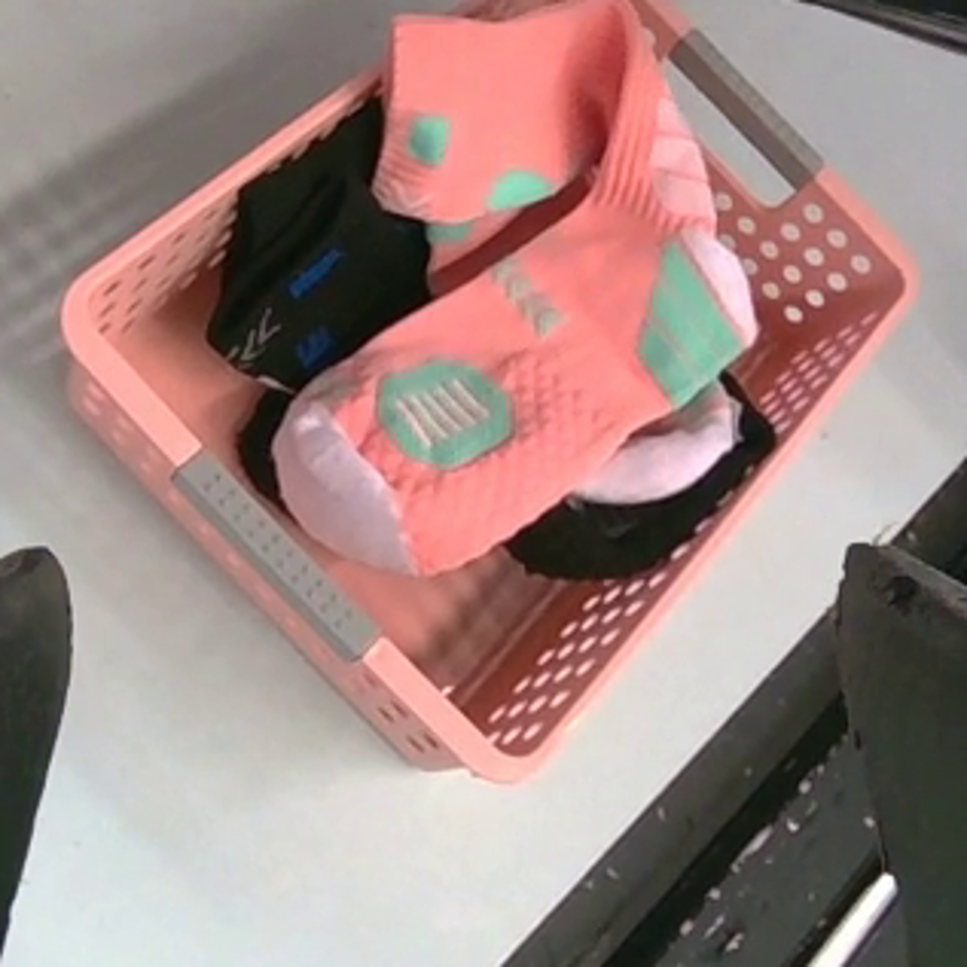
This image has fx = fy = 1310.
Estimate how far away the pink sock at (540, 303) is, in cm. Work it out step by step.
Physical span ~ 21.2 cm
Edges: (464, 563), (627, 6)
Apparent span = sqrt((627 - 464)**2 + (563 - 6)**2) = 580 px
Depth = focal length * physical span / apparent span = 1310 * 21.2 / 580 = 47.9 cm
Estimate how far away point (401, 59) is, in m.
0.461
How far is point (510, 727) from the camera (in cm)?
44.0
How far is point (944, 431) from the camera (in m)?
0.640
